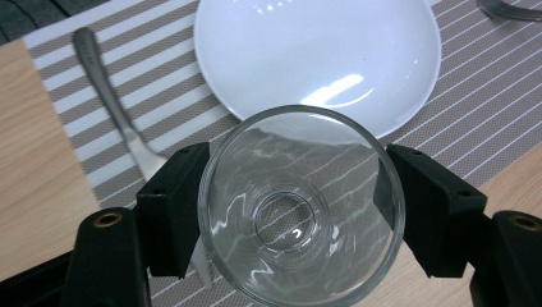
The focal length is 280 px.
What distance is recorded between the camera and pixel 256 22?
0.770 feet

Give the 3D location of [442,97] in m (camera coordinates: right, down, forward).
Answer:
(0.143, -0.047, 0.230)

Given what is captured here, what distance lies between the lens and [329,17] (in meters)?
0.240

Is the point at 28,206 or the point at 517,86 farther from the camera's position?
the point at 517,86

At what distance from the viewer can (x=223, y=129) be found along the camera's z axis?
0.708ft

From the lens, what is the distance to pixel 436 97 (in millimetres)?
230

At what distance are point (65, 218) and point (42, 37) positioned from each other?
0.156 m

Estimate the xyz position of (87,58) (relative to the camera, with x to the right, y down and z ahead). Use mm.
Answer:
(-149, -78, 224)

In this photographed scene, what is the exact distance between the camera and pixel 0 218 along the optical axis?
0.194 m

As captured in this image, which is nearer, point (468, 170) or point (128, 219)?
point (128, 219)

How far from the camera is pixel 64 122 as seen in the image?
214 mm

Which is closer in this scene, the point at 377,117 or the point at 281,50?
the point at 377,117

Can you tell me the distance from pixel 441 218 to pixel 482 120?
205 mm

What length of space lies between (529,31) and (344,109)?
19.6cm

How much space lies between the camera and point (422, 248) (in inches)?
3.19

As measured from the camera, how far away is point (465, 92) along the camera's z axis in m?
0.232

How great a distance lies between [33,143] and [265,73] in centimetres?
18.5

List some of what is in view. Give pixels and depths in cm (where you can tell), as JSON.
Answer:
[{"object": "plate", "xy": [320, 51], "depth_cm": 23.2}, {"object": "glass", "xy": [301, 205]}]
